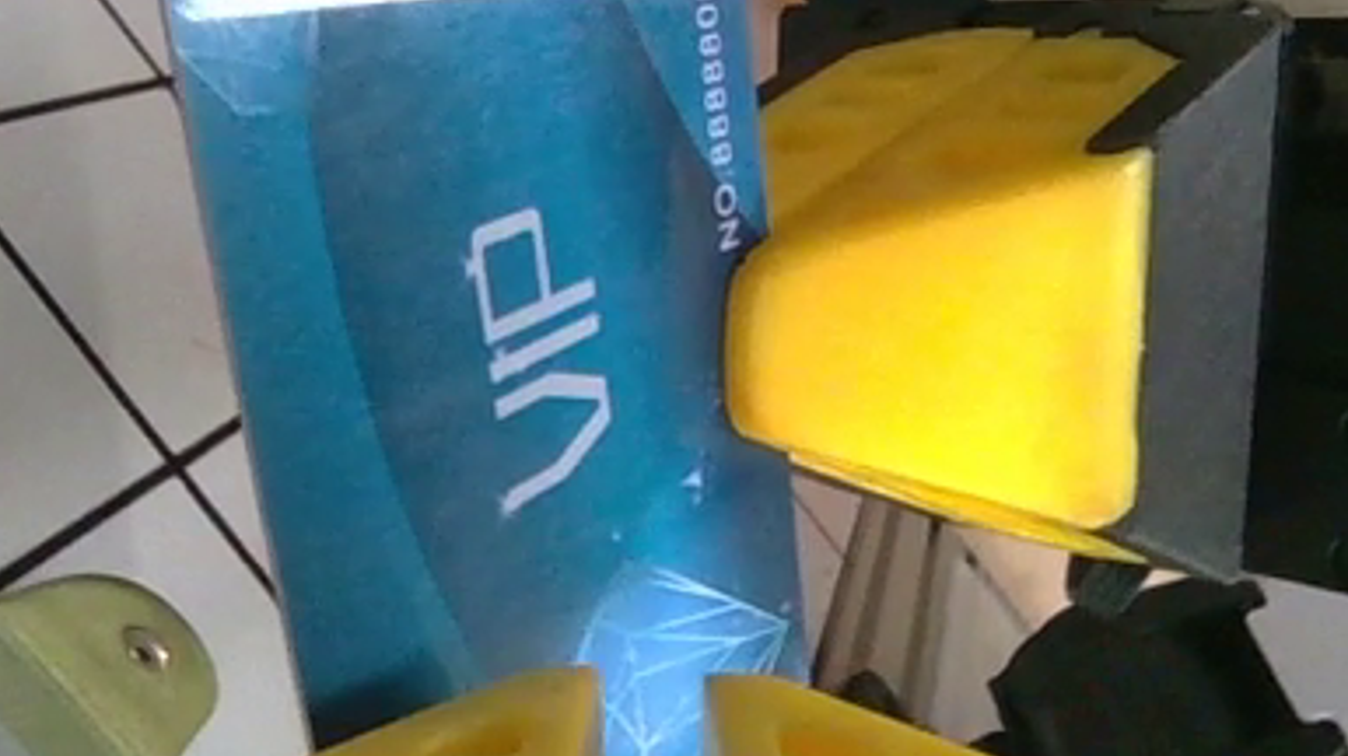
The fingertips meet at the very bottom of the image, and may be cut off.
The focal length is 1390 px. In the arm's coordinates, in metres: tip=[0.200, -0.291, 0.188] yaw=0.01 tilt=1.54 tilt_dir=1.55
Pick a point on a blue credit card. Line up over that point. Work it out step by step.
Blue credit card: at (474, 113)
Going straight down, the gripper lands: below the picture
Error right in the picture ≈ -0.036 m
Error up in the picture ≈ 0.017 m
Picture right, in the arm's axes = (cos(yaw), sin(yaw)) = (cos(0.01), sin(0.01)) = (1.000, 0.010)
Picture up, in the arm's axes = (-sin(yaw), cos(yaw)) = (-0.010, 1.000)
Move = error right * picture right + error up * picture up = -0.036 * (1.000, 0.010) + 0.017 * (-0.010, 1.000) = (-0.036, 0.017) m
Goal = tip + move = (0.200, -0.291) + (-0.036, 0.017) = (0.164, -0.274) m
Distance to move = sqrt((-0.036)^2 + 0.017^2) = 0.040 m
Already lined up (within 0.02 m)? 0.040 >= 0.02, so no
